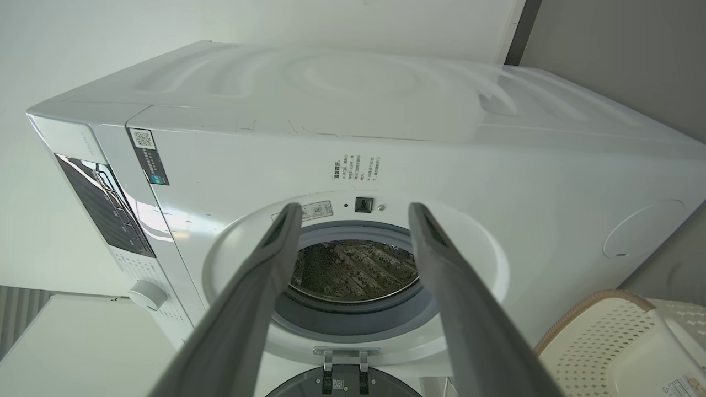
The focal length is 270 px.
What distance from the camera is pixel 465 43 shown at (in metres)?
0.757

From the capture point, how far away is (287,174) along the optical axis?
29.0 centimetres

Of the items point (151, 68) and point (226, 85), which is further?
point (151, 68)

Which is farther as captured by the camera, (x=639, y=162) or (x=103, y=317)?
(x=103, y=317)

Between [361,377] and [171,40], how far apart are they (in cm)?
96.4

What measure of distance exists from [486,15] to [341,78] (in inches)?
21.57

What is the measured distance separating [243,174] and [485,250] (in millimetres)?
348

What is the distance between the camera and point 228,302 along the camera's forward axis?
68 mm

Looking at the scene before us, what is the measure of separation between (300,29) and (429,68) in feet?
1.222

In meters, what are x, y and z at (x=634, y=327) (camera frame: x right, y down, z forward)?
(0.449, 0.209, 0.403)

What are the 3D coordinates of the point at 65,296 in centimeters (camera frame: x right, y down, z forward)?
(-151.8, 53.3, 134.7)

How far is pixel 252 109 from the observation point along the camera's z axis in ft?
0.994

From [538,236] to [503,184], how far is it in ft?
0.376

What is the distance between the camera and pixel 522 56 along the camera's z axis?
779 mm

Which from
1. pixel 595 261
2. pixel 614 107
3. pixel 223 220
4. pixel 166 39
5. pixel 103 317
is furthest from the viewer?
pixel 103 317

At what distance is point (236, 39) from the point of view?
0.726 m

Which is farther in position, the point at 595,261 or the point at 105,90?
the point at 595,261

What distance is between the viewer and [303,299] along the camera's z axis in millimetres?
597

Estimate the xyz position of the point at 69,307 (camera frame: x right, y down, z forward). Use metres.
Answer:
(-1.449, 0.574, 1.300)

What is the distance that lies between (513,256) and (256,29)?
792 millimetres

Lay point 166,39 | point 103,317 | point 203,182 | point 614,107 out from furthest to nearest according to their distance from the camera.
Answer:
1. point 103,317
2. point 166,39
3. point 614,107
4. point 203,182

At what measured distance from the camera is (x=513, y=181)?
30.3cm

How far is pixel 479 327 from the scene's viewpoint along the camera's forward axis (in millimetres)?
63
